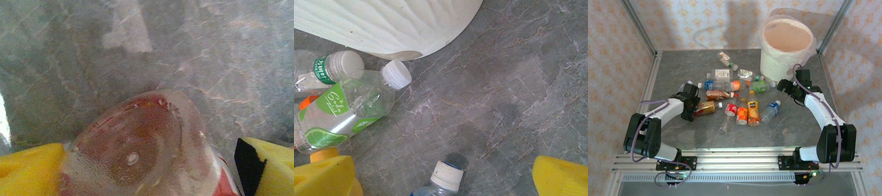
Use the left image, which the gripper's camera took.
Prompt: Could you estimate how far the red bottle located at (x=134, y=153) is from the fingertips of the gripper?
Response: My estimate: 17 millimeters.

